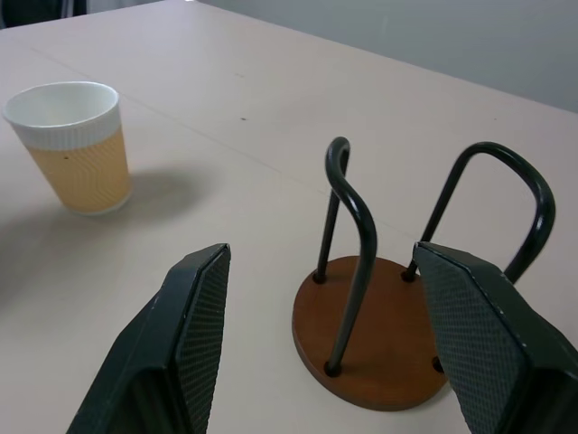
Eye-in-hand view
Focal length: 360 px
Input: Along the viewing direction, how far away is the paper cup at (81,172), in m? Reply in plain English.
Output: The paper cup at (81,172) appears at a camera distance of 0.260 m.
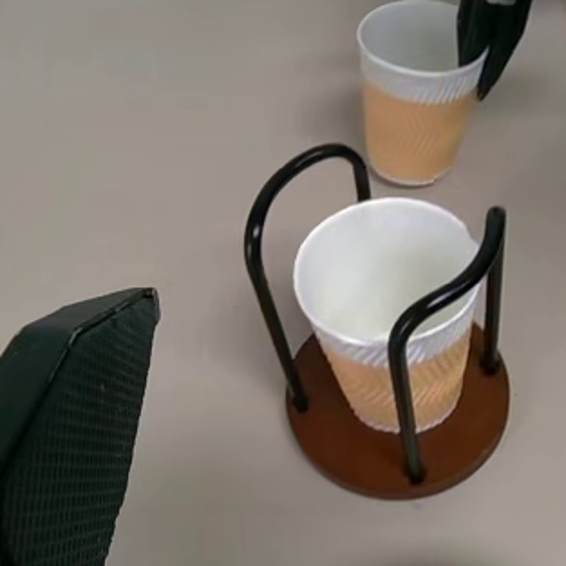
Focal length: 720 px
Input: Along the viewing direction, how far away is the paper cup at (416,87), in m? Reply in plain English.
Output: The paper cup at (416,87) appears at a camera distance of 0.359 m.
